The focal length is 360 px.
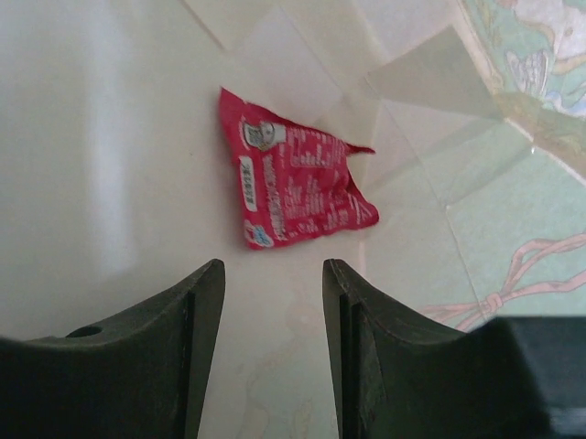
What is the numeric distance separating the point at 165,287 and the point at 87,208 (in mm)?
46

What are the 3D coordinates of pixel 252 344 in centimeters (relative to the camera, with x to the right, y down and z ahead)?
(-2.2, 6.6, 19.4)

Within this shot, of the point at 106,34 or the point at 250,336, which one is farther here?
the point at 250,336

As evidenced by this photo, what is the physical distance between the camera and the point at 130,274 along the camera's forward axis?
0.146 metres

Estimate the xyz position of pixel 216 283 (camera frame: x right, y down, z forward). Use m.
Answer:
(-0.027, 0.021, 0.127)

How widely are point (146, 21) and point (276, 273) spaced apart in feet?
0.500

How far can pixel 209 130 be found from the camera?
0.651ft

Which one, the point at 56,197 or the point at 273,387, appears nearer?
the point at 56,197

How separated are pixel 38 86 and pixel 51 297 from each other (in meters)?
0.078

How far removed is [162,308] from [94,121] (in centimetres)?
9.9

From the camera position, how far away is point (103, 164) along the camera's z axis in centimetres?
14.6

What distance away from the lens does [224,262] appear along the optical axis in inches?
7.47

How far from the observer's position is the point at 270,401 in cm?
19.8

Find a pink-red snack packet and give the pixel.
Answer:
(298, 184)

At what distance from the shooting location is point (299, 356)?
22.5 centimetres

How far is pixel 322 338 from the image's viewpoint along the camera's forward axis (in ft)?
0.818

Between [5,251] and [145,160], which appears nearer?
[5,251]

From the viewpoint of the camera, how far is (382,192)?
12.71 inches
